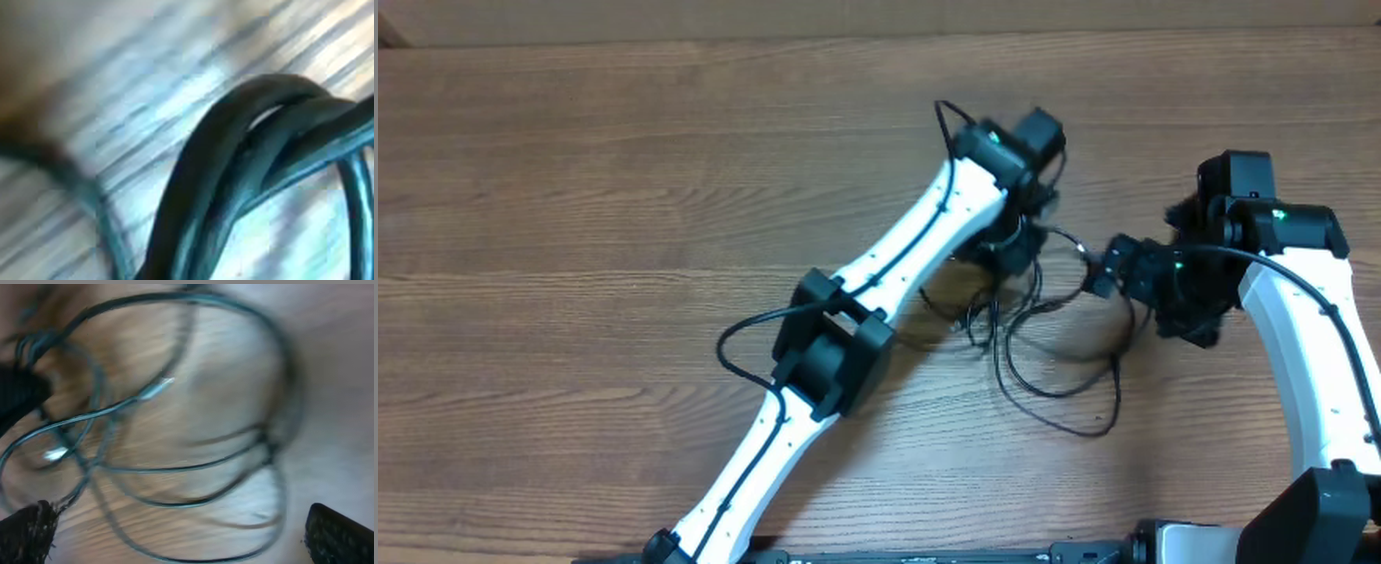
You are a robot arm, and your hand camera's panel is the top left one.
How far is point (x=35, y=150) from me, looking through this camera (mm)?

I'd say 118 mm.

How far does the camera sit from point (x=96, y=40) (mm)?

It's roughly 113 mm from the lens.

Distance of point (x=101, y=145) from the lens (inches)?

That's 5 in.

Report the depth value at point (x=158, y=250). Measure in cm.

Somewhere near 9 cm.

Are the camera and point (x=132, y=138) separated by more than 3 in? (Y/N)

Y

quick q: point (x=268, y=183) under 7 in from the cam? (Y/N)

Y

